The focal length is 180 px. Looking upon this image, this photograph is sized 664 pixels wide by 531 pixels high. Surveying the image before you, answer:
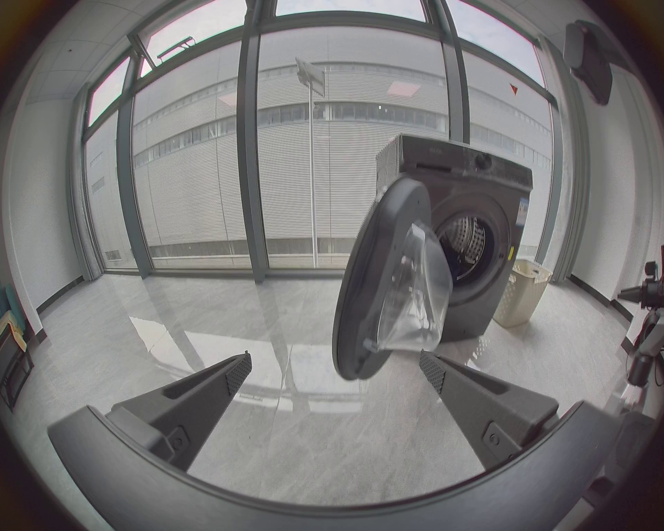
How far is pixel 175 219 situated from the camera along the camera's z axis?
50.00 inches

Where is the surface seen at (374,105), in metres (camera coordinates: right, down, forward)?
(0.289, -1.082, 0.946)

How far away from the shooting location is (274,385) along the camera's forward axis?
0.595 metres

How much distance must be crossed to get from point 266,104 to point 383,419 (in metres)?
1.814

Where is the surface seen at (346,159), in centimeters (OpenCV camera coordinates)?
(10.3, -72.2, 111.6)

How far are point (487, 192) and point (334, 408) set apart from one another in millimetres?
908

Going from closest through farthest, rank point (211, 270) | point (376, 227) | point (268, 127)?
point (376, 227) < point (268, 127) < point (211, 270)

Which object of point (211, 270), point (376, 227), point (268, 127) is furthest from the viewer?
point (211, 270)

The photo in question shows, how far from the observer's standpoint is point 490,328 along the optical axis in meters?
0.792

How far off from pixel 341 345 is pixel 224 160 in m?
1.473

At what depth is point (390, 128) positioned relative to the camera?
101.2 centimetres

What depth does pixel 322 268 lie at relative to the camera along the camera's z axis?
1455 mm

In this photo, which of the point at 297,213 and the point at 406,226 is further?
the point at 297,213

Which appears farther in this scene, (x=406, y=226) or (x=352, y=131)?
(x=352, y=131)

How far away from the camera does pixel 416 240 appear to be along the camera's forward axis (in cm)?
29.0

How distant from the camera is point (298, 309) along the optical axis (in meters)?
1.049

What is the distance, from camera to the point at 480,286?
2.010ft

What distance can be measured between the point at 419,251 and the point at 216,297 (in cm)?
133.0

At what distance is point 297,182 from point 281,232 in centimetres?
39.7

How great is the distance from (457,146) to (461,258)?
501 mm

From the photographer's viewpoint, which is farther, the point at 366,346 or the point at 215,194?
the point at 215,194

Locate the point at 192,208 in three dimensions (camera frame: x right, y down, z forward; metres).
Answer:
(-1.176, -0.473, 1.242)

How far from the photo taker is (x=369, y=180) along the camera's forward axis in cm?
117.3
